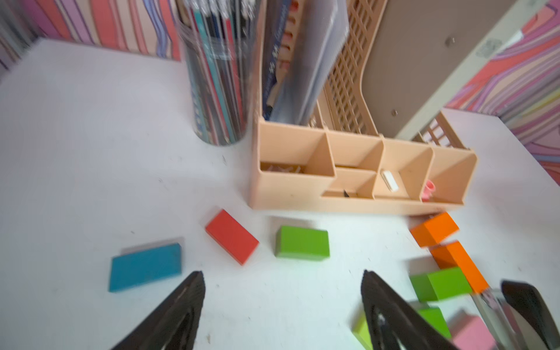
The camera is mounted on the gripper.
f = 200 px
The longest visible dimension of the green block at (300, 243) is 6.2cm.
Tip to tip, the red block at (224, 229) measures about 5.8cm.
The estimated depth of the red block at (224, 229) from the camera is 22.9cm.
